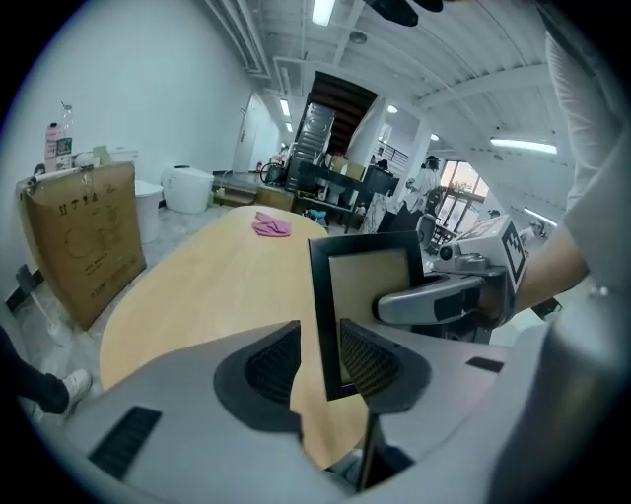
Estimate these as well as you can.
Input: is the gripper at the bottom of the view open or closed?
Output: it's open, with a gap between its two fingers.
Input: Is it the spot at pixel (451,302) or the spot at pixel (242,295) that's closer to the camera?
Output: The spot at pixel (451,302).
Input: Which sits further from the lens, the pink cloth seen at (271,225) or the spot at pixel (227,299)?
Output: The pink cloth seen at (271,225).
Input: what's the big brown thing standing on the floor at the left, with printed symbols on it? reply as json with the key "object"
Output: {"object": "cardboard box"}
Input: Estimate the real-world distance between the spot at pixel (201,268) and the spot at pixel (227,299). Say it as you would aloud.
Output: One hundred fifteen millimetres.
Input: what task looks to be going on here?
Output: it looks like someone is using hand-held grippers to handle a black picture frame over a table, maybe to wipe it.
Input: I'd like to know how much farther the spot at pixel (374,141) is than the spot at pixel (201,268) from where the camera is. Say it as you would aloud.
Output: One thousand nine hundred ninety-three millimetres.
